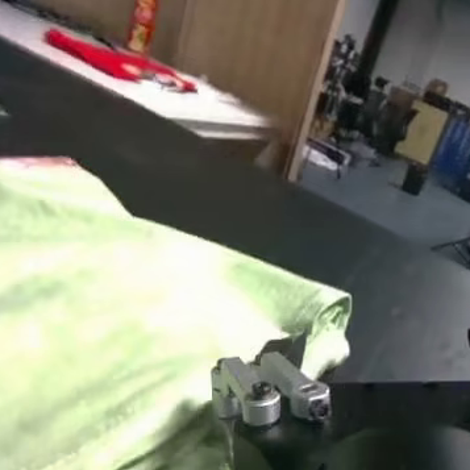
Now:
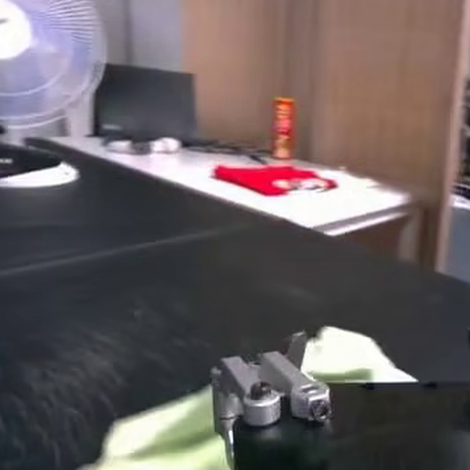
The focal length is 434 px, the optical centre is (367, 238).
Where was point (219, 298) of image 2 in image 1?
[39, 135]
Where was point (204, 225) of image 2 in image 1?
[28, 77]
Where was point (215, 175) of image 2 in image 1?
[47, 40]
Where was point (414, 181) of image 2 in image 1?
[277, 112]
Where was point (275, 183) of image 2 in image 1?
[124, 67]
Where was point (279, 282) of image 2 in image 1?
[113, 141]
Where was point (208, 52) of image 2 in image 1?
out of view
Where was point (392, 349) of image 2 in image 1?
[219, 209]
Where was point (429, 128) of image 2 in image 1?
[302, 65]
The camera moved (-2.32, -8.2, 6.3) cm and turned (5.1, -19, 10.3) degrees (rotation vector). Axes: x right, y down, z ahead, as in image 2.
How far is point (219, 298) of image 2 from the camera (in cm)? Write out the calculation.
In image 1: (39, 135)
Lens distortion: too large to triangulate
Depth by eye ≈ 48.5 cm
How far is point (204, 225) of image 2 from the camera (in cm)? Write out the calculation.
In image 1: (28, 77)
Lens distortion: too large to triangulate
Depth by eye ≈ 73.1 cm
